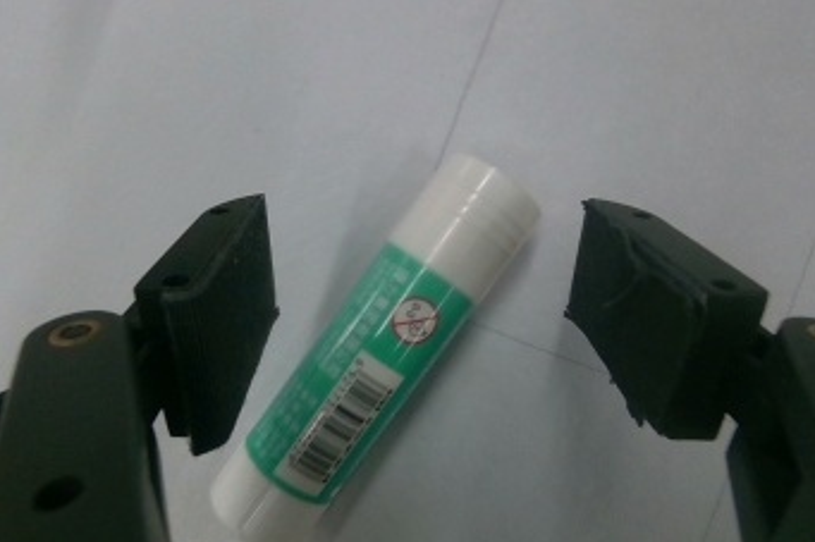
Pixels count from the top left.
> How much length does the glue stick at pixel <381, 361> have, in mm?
95 mm
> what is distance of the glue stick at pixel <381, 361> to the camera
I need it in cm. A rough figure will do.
11 cm
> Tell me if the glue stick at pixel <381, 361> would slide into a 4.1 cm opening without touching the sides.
yes
